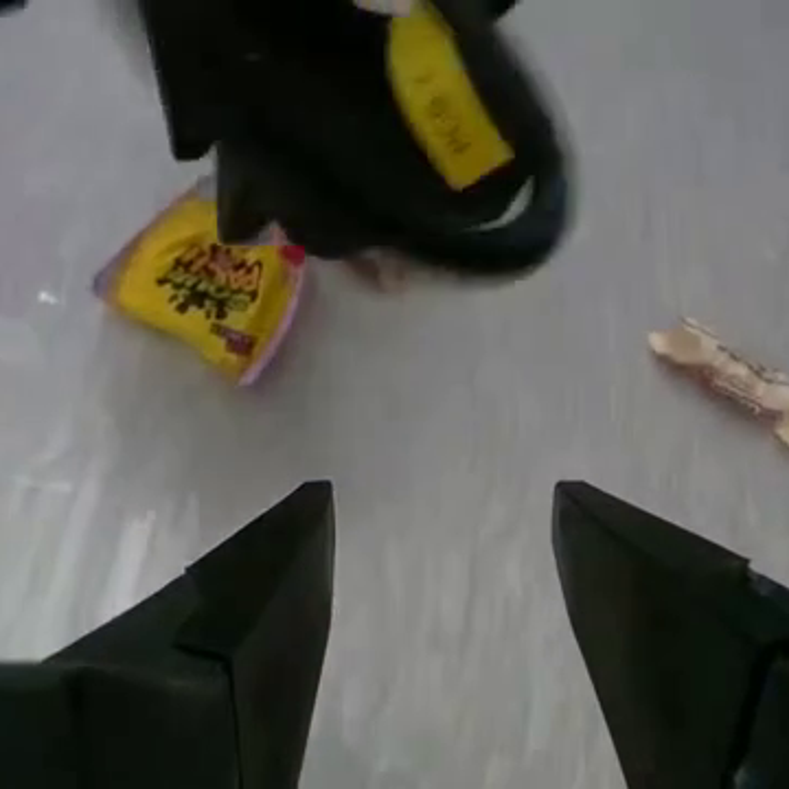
Would sliding the tan candy at (757, 386) leftward in the image start closing the horizontal gap to the yellow packet at (207, 288)? Format: JSON
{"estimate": "yes"}

To drag the tan candy at (757, 386) away from the yellow packet at (207, 288), should I pull it leftward in the picture? Format: JSON
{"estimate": "no"}

